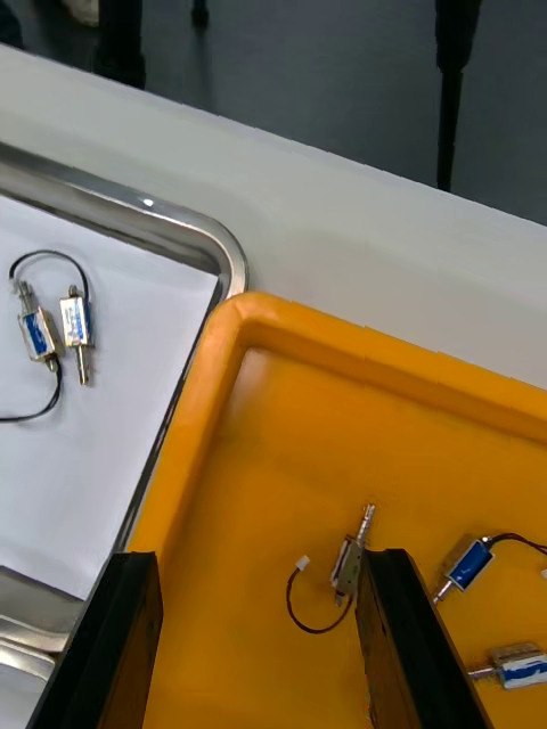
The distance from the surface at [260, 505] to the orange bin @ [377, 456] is 8.1 centimetres.
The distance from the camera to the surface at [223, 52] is 115.1 centimetres.
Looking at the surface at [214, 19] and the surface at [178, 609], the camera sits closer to the surface at [178, 609].
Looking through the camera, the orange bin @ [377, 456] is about 28.6 centimetres away.
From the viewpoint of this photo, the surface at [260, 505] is 28.0 centimetres away.
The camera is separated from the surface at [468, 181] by 112.3 centimetres.
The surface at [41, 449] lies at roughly 28.3 centimetres from the camera.
